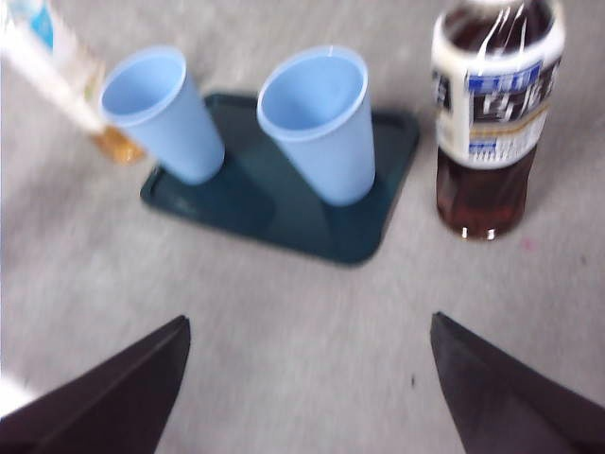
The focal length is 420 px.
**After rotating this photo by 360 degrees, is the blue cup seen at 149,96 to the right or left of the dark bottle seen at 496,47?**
left

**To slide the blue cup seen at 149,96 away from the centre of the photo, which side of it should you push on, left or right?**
right

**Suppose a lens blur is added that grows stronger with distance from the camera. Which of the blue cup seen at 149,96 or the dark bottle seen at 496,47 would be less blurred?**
the dark bottle

